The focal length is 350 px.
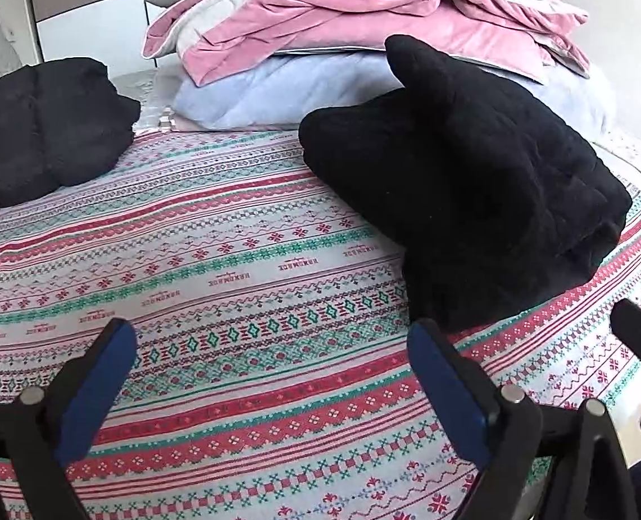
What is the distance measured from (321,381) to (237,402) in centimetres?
6.6

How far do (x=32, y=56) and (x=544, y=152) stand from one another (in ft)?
6.018

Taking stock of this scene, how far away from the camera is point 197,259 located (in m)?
0.361

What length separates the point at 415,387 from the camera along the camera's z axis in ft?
0.845

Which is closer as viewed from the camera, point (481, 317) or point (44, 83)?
point (481, 317)

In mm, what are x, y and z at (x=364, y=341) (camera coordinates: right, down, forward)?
(38, 70, 292)

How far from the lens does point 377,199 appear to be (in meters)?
0.363

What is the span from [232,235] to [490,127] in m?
0.296

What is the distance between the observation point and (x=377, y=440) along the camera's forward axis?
22.4 cm

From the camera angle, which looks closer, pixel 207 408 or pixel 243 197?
pixel 207 408

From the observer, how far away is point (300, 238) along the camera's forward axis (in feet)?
1.285

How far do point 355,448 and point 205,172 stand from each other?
1.450ft

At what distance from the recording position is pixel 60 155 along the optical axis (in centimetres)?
40.6

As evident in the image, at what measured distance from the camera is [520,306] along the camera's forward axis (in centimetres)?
28.7

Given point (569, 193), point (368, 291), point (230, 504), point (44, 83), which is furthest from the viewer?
point (44, 83)

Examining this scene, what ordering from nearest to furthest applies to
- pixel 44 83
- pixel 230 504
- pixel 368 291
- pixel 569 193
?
pixel 230 504
pixel 569 193
pixel 368 291
pixel 44 83

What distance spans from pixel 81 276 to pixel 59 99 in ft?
1.226

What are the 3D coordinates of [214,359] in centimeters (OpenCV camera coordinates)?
(-8.5, 8.4, 27.0)

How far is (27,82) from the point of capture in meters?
0.423

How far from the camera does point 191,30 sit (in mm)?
370

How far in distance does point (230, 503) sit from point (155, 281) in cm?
23.6

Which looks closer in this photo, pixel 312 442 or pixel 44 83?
pixel 312 442

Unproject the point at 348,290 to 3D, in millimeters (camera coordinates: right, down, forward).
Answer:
(27, 29, 338)
